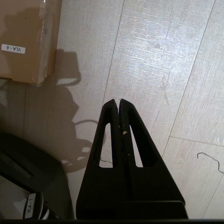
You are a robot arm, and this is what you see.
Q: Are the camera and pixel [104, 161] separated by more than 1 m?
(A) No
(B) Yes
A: A
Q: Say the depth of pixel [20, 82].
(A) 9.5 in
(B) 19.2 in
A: B
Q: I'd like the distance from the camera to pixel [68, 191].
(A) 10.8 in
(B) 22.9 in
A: B
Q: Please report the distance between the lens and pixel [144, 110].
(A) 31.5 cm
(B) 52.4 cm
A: B
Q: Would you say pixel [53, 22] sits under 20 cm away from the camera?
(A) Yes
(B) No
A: B
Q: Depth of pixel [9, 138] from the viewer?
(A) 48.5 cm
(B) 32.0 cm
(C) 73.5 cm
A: A
